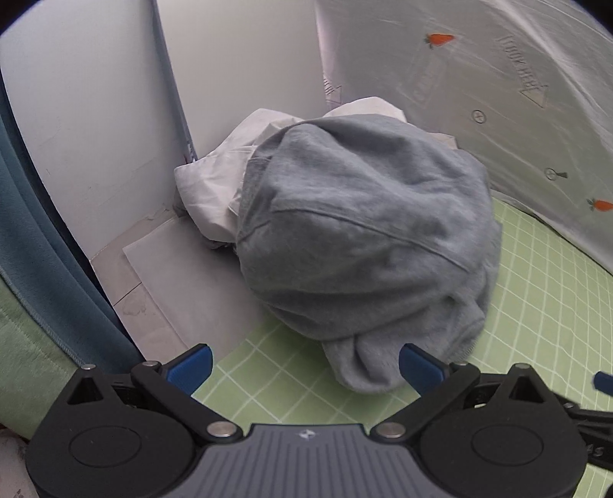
please estimate depth for the spot at pixel (x=131, y=66)
In m, please.
Answer: around 0.321 meters
Quick one: depth of the spot at pixel (x=318, y=148) in m?
Answer: around 0.197 meters
Which of the two, the spot at pixel (x=252, y=99) or the spot at pixel (x=266, y=371), is further from the camera?
Answer: the spot at pixel (x=252, y=99)
Not the pixel distance, the real one: how far is the spot at pixel (x=252, y=99) from the spot at pixel (x=266, y=371) in m?
Answer: around 0.524 meters
Could you estimate how far the spot at pixel (x=280, y=387) is from the camera in m?
Answer: around 0.293 meters
What's the depth of the spot at pixel (x=96, y=108) in this frame in m?
Answer: around 0.322 meters
Compute the norm of the vector from the spot at pixel (x=131, y=66) to the spot at pixel (x=318, y=148). In m, please.
Answer: around 0.429 meters
